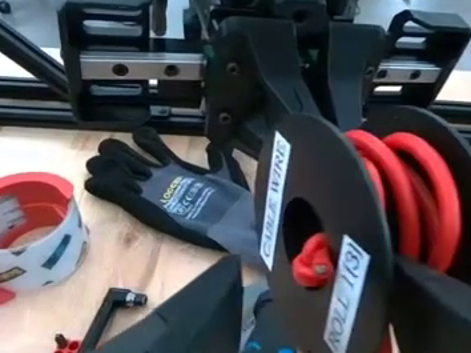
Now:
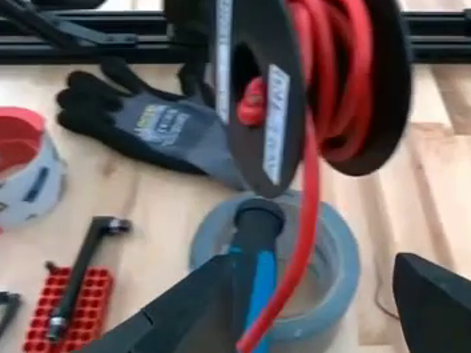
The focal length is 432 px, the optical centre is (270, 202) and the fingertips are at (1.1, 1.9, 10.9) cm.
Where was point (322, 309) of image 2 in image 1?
out of view
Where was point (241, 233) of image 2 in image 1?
[261, 327]
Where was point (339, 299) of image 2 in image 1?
out of view
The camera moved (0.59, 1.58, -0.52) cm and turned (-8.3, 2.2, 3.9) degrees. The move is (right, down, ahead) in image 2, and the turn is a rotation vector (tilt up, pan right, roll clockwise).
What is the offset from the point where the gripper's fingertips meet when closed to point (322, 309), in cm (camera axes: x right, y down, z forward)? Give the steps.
Same point in image 1: out of view, so can't triangulate
Depth: about 24.4 cm
Right of the camera = (x - centre x) * depth / focal length = (322 - 270) * 24.4 / 432 = 2.9 cm
Down from the camera = (y - centre y) * depth / focal length = (309 - 202) * 24.4 / 432 = 6.0 cm
From the fingertips = (right, down, depth) - fingertips = (2.9, 6.0, 24.4) - (1.1, 1.9, 10.9) = (1.8, 4.1, 13.5) cm
Would the fingertips close on that exact spot? no
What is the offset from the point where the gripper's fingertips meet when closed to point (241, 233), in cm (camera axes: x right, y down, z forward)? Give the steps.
Same point in image 1: (261, 327)
Lens distortion: small
Without the rotation = (261, 327) rotated by (8.3, -2.2, -3.9) degrees = (251, 262)
Parallax in y = 262 - 233 = 29 px
Pixels from centre = 262 - 202 = 60 px
Depth = (focal length * move down - pixels from centre * move ahead) / parallax = (432 * 1.58 - 60 * (-0.52)) / 29 = (682.56 - (-31.2)) / 29 = 713.76 / 29 = 24.6 cm
Right of the camera = (x - centre x) * depth / focal length = (241 - 270) * 24.6 / 432 = -1.7 cm
Down from the camera = (y - centre y) * depth / focal length = (233 - 202) * 24.6 / 432 = 1.8 cm
From the fingertips = (right, down, depth) - fingertips = (-1.7, 1.8, 24.6) - (1.1, 1.9, 10.9) = (-2.8, -0.1, 13.7) cm
Would the fingertips close on that exact spot? no
